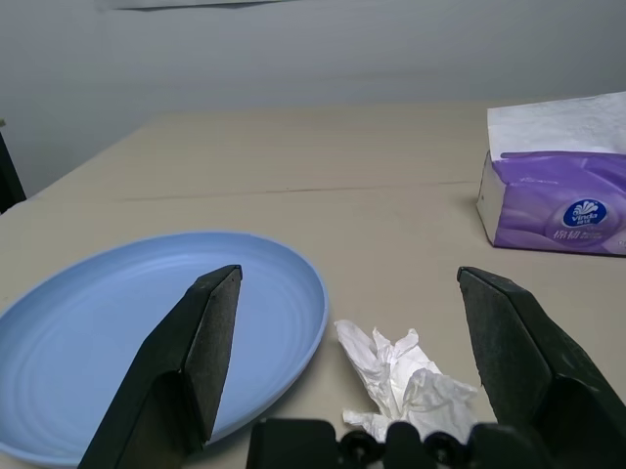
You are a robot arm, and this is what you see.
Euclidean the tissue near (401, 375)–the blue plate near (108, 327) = 183mm
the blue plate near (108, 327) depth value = 242mm
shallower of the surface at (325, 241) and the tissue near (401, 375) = the tissue near (401, 375)
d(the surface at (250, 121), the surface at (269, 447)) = 863mm
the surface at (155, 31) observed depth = 1172mm
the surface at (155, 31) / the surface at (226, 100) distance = 287mm
